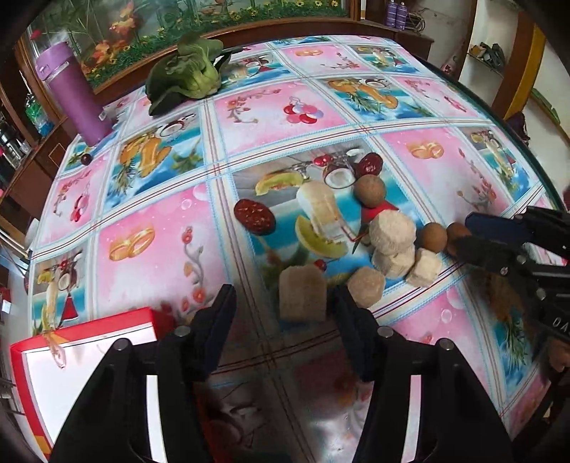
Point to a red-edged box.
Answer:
[86,357]

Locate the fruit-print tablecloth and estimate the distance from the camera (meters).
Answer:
(149, 228), 0.154 meters

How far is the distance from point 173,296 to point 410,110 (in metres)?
0.32

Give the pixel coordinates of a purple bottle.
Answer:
(74, 93)

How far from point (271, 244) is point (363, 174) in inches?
3.20

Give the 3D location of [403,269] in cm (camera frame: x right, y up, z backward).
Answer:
(7.0, -2.0, -11.3)

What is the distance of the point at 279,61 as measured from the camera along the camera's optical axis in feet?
0.95

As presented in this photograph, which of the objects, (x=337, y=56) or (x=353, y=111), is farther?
(x=337, y=56)

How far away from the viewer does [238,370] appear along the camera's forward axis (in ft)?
0.35

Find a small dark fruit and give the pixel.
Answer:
(86, 160)

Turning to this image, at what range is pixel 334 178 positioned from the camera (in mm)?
161

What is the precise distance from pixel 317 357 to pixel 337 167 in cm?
13.7

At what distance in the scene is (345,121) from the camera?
0.19 meters

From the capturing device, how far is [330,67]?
0.893 ft

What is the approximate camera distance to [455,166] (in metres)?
0.16

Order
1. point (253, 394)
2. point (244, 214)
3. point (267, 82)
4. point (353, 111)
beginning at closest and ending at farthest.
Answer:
point (253, 394)
point (244, 214)
point (353, 111)
point (267, 82)

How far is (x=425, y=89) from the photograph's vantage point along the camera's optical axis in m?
0.24

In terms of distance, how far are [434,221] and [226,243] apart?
155 millimetres

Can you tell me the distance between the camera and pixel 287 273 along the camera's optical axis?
11.2 cm

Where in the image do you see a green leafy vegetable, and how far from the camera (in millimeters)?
(189,74), 203 millimeters

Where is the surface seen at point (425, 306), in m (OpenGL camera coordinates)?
(0.091, -0.046, -0.113)

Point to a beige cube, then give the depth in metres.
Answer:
(301, 293), 0.104 metres

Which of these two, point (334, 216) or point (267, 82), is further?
point (267, 82)
